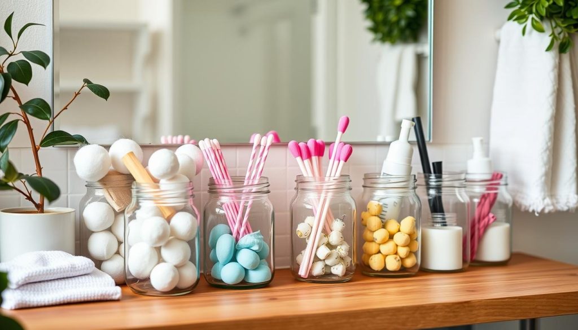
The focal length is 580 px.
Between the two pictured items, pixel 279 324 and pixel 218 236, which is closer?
pixel 279 324

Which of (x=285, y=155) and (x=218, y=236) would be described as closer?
(x=218, y=236)

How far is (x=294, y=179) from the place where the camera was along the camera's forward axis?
1.22 m

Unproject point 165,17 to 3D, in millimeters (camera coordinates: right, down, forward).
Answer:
(-244, -293, 1155)

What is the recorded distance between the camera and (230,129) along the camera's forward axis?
3.90ft

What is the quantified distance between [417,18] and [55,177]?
2.73 feet

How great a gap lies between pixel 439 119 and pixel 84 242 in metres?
0.79

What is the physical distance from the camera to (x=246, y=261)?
0.97 m

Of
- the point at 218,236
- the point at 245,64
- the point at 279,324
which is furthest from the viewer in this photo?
the point at 245,64

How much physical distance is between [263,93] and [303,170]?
225 mm

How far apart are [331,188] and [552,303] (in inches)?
16.2

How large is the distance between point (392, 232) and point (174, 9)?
1.99 ft

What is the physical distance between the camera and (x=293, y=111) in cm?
123

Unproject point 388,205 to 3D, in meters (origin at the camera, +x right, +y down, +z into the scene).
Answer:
(0.19, 0.08, 1.11)

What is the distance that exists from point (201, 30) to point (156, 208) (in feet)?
1.36

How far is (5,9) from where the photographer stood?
1060 mm

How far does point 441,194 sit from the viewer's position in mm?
1191

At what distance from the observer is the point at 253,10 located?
120 cm

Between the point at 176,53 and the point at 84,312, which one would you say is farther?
the point at 176,53

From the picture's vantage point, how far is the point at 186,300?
0.91 meters

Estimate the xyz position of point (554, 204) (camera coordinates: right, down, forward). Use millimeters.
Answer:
(577, 86, 1269)

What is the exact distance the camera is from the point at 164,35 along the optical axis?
115 centimetres

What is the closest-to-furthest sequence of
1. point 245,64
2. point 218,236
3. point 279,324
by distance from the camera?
point 279,324 < point 218,236 < point 245,64
